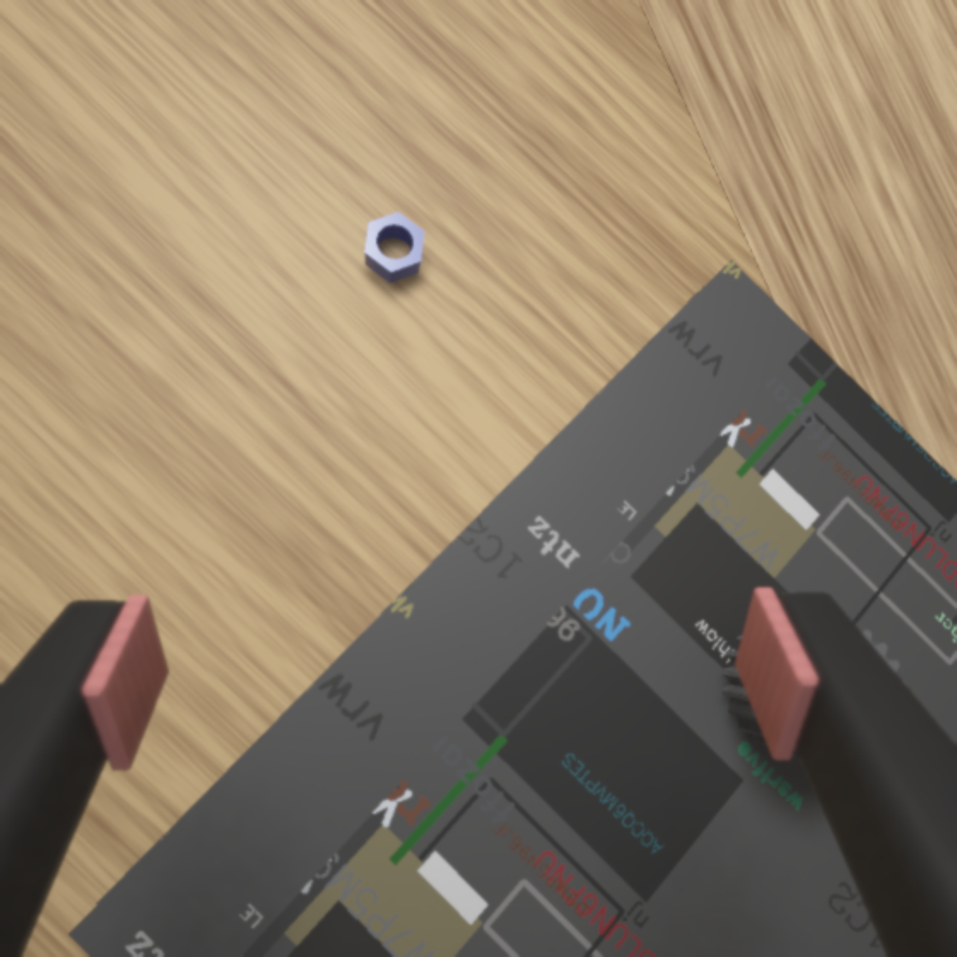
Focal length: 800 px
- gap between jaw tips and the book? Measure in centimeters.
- Something like 7.8cm.
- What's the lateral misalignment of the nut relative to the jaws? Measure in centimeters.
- Roughly 1.2cm to the left for the nut.
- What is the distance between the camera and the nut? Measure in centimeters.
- About 18.8cm from the camera.
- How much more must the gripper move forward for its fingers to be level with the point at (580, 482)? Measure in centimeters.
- 7.2cm.
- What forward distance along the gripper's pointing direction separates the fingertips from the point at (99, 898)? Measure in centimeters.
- I'd say 2.1cm.
